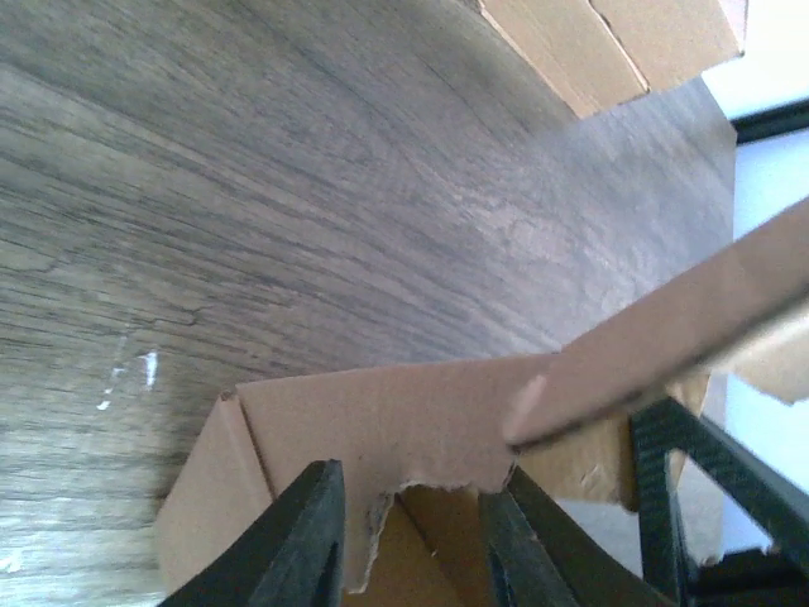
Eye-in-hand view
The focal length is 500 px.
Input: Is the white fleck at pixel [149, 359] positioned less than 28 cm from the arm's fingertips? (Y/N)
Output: Y
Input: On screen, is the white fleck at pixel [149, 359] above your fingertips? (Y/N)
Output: Y
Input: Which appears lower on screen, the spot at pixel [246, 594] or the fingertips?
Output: the spot at pixel [246, 594]
